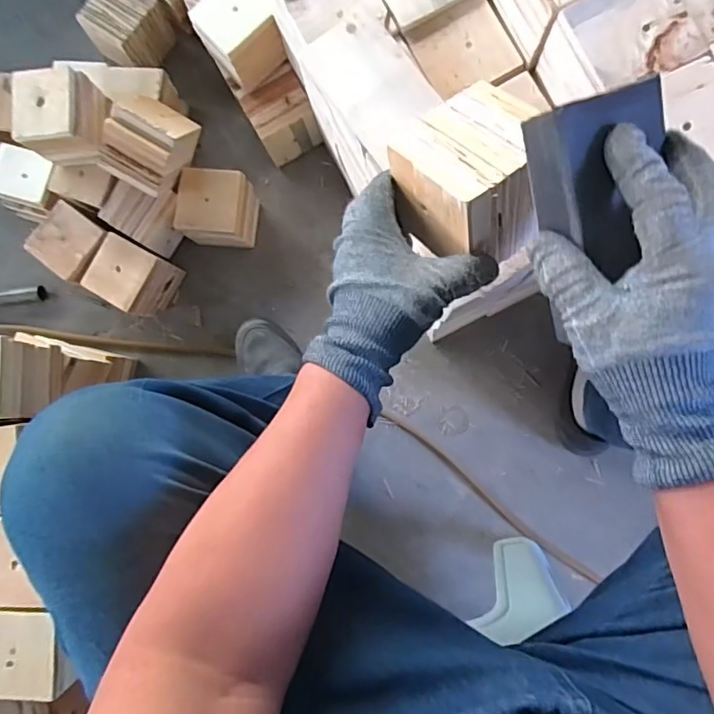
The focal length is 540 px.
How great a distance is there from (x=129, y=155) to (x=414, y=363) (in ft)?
1.632

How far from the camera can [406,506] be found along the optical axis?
0.808 meters

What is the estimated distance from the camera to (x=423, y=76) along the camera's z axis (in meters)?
0.536

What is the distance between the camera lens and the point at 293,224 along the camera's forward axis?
0.878 m

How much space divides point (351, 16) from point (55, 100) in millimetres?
445

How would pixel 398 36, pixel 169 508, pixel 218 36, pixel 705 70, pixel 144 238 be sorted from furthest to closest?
pixel 144 238 > pixel 218 36 > pixel 398 36 > pixel 705 70 > pixel 169 508

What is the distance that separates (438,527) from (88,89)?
80.2 centimetres

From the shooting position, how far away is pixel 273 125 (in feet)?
2.621

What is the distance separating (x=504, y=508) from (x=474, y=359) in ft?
0.731

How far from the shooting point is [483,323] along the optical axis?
2.651 feet

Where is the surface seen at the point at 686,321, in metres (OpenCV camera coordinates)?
(0.164, -0.018, 0.268)

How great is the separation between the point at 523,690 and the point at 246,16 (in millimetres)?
805

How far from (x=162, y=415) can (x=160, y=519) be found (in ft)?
0.228

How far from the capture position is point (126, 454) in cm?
34.3

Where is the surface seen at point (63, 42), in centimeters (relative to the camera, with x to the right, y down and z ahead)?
(-53.7, -57.6, 99.6)

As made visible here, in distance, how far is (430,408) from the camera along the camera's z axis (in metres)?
0.819

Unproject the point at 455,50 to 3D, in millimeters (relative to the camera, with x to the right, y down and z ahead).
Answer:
(101, -314, 552)

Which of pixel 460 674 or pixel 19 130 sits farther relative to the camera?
pixel 19 130

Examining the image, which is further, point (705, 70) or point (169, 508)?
point (705, 70)

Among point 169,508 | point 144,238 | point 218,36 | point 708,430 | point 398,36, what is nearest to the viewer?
point 708,430

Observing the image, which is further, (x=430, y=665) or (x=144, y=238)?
(x=144, y=238)

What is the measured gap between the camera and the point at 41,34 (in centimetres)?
100.5

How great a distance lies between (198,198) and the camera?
0.798 meters
